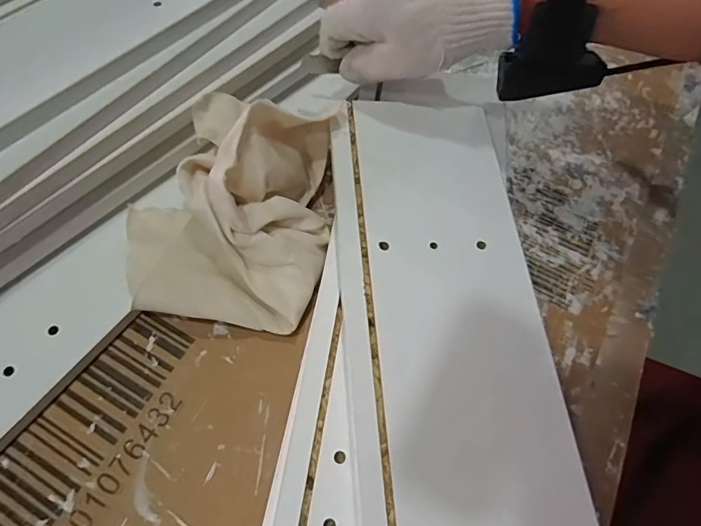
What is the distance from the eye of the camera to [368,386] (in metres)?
0.251

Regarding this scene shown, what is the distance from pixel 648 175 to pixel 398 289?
0.279 m

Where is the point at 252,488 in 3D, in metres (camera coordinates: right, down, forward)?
(-0.058, 0.132, 0.265)

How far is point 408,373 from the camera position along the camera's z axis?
0.835 feet

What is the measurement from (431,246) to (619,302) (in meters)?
0.164

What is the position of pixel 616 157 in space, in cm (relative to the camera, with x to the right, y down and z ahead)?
(23.5, -9.3, 40.1)

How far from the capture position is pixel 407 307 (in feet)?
0.890

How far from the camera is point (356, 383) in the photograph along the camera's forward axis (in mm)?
255

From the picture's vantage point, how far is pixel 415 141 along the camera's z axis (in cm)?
33.0

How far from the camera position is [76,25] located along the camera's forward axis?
37.2 cm

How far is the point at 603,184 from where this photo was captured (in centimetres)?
38.6

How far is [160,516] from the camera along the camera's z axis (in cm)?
25.6

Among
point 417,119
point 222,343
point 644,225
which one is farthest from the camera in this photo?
point 644,225

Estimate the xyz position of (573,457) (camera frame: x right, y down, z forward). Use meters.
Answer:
(0.118, 0.103, 0.240)

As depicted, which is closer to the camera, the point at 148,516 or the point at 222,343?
the point at 148,516

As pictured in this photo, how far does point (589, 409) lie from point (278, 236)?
0.237 m

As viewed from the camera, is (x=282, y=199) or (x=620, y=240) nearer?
(x=282, y=199)

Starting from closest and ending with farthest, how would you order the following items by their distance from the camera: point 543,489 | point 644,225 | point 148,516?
point 543,489 → point 148,516 → point 644,225

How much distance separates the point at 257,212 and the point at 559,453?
224 mm

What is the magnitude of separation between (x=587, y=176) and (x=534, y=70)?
11.9 centimetres

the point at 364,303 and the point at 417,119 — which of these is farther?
the point at 417,119

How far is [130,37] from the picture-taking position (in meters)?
0.393
